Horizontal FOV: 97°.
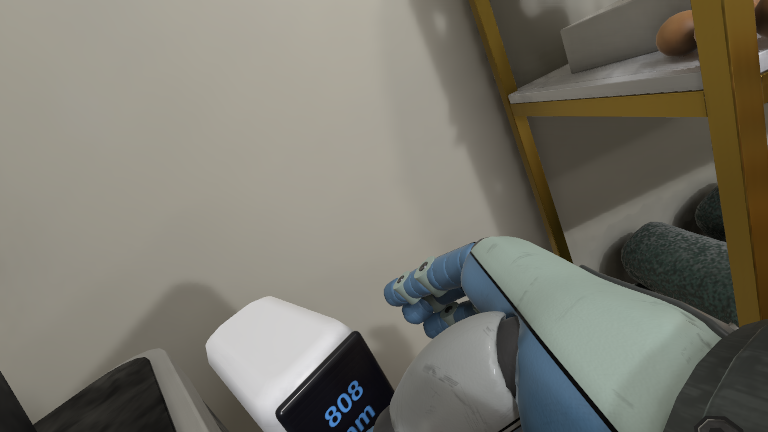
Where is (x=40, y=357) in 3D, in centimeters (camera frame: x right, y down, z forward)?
(-55.6, 22.9, 55.0)

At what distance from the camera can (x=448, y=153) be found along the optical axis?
1.726 feet

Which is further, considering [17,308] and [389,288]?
[17,308]

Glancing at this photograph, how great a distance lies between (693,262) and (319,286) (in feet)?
1.74

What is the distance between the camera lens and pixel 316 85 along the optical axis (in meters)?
0.48

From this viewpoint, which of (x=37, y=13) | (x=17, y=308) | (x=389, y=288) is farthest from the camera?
(x=17, y=308)

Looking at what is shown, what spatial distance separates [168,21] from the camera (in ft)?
1.44

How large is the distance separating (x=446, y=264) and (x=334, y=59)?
0.42 metres

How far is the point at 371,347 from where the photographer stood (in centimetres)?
61.2

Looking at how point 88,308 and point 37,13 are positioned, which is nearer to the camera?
point 37,13

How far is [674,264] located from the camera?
46.2 centimetres

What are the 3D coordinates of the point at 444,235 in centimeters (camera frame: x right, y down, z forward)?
(10.1, 3.2, 56.5)

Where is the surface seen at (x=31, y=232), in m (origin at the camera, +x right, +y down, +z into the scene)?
(-0.513, 0.024, 0.494)

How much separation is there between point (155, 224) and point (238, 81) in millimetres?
248

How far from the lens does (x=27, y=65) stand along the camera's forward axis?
0.44 metres

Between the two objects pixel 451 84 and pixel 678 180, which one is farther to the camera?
pixel 678 180

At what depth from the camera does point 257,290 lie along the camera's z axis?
0.56 meters

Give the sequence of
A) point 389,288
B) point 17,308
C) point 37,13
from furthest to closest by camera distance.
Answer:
point 17,308
point 37,13
point 389,288

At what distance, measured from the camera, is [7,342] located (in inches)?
21.15

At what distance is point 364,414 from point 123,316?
22.99 inches

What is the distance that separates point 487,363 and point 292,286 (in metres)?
0.53

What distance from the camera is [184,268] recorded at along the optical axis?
0.53m

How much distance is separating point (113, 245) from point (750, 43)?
70.6cm
